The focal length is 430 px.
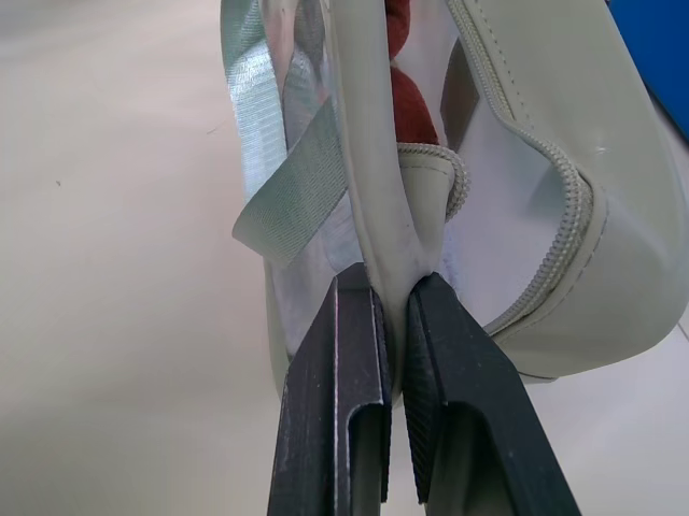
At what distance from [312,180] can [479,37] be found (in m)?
0.05

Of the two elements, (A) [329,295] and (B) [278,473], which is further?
(A) [329,295]

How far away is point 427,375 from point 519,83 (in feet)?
0.25

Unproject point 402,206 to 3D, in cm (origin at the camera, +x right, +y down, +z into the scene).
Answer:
(1.1, -0.9, 7.7)

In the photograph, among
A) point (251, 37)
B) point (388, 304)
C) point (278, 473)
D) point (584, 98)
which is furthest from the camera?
point (251, 37)

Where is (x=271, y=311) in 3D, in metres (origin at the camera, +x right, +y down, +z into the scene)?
(-0.032, 0.026, 0.202)

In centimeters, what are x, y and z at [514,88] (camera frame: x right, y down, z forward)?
(4.1, -4.0, 10.0)

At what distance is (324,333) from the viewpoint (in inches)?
2.67

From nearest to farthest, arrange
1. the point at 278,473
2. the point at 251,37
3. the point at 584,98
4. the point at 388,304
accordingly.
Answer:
the point at 278,473
the point at 388,304
the point at 584,98
the point at 251,37

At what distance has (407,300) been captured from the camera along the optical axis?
7.6 centimetres

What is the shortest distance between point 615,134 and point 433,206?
54 millimetres

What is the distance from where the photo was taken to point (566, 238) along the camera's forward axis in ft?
0.26

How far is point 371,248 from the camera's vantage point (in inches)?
2.95

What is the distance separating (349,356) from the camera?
2.48 inches

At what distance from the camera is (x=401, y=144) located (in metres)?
0.09

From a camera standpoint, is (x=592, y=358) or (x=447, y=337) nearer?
(x=447, y=337)

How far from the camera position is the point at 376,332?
0.219 ft

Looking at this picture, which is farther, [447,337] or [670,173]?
[670,173]

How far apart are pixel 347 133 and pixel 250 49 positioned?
131 mm

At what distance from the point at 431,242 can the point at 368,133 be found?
0.079 feet

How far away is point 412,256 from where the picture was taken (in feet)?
0.25

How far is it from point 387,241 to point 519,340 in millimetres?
42

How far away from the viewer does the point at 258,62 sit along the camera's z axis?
0.18m
